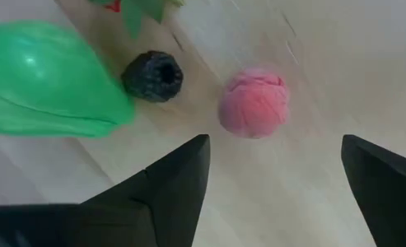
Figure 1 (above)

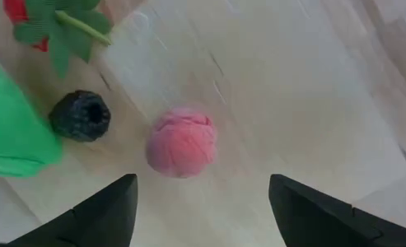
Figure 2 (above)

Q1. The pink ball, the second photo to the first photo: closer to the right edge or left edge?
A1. right edge

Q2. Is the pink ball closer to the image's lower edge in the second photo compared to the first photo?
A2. yes

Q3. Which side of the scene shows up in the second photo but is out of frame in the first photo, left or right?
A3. right

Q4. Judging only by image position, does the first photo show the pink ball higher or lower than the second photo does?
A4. higher

